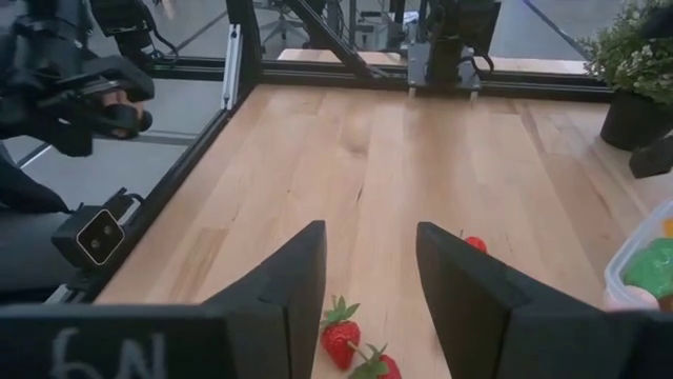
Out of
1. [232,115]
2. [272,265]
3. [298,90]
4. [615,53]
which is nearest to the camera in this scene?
[272,265]

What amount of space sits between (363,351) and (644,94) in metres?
0.433

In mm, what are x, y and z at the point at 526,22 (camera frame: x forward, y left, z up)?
(2945, -1663, 1444)

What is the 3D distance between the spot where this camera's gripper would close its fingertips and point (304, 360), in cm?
3.9

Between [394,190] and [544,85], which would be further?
[544,85]

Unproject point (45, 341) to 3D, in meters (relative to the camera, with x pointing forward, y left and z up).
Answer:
(0.034, 0.029, -0.015)

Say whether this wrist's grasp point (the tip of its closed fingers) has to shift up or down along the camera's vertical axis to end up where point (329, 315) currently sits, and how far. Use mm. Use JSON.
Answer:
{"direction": "down", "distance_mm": 87}

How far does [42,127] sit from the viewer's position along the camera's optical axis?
1.069ft

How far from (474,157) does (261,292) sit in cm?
47.3

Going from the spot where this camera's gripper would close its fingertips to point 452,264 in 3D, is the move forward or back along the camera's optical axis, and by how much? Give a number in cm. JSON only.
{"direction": "back", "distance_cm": 2.9}

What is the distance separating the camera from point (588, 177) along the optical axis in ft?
1.460

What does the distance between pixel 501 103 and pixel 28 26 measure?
0.644 m

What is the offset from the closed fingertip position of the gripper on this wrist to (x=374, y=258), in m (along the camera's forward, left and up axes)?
(0.245, -0.031, -0.053)

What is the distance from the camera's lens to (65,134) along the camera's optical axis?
340 mm

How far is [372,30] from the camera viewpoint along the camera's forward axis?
120.36 inches

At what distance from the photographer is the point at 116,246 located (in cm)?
35.1

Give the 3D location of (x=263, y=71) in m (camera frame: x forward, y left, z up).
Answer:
(0.676, 0.142, 0.233)

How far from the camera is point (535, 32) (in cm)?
272.9

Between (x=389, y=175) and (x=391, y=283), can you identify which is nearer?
(x=391, y=283)

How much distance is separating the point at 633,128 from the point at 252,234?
1.715 feet

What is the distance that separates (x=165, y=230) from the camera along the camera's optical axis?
1.284 ft

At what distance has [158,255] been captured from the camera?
364 millimetres

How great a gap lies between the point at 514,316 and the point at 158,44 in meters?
0.819

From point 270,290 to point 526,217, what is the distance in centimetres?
40.5

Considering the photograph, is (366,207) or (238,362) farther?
(366,207)

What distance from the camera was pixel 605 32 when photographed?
432mm

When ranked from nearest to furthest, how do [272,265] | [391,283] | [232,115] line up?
[272,265] < [391,283] < [232,115]
